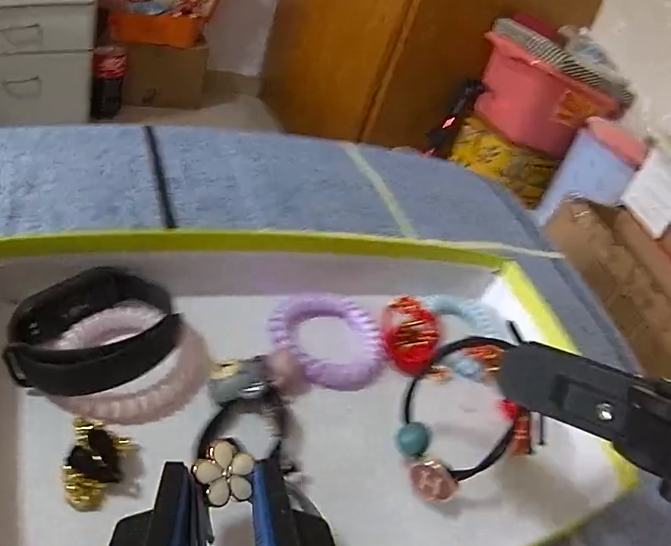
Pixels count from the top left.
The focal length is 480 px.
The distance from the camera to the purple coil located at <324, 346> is 210 mm.
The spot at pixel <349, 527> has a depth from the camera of 151 mm.
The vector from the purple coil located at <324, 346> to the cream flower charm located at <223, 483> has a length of 109 mm.
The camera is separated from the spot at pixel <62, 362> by 132 mm.
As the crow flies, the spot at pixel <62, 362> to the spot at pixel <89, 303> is 38 mm.
